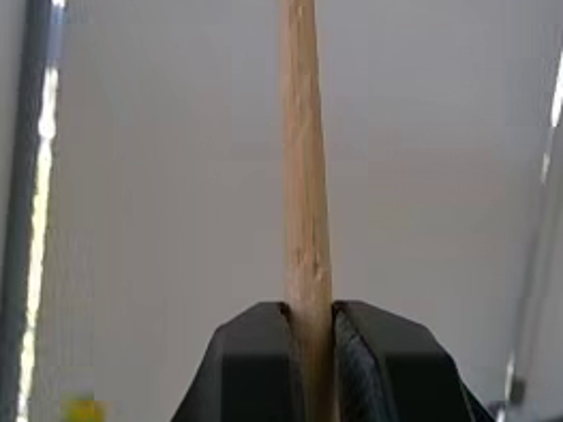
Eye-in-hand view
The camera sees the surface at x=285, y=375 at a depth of 73 mm.
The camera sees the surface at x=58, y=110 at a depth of 911 mm.
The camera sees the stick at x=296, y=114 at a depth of 110 mm.
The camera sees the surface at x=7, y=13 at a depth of 853 mm.
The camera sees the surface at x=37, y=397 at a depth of 975 mm.
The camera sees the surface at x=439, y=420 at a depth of 70 mm.
